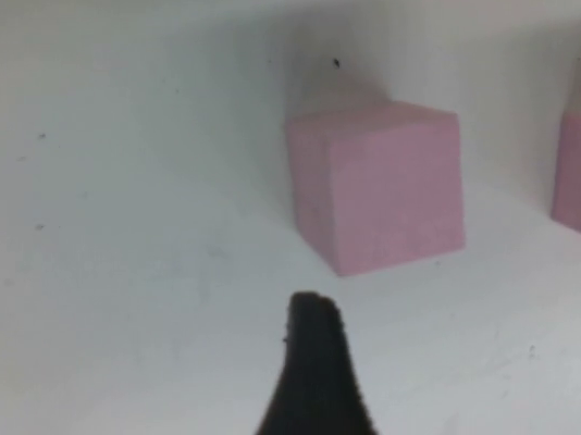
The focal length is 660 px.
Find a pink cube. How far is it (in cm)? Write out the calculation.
Position in the image: (567, 187)
Endpoints: (566, 112), (566, 225)
Span in pixels = 225 − 112 = 113 px
Actual span ≈ 3.7 cm
Distance from the camera = focal length × actual span / span in pixels = 660 × 3.7 / 113 = 21.6 cm
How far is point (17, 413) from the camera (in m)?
0.186
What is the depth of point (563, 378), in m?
0.231
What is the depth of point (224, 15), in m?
0.179
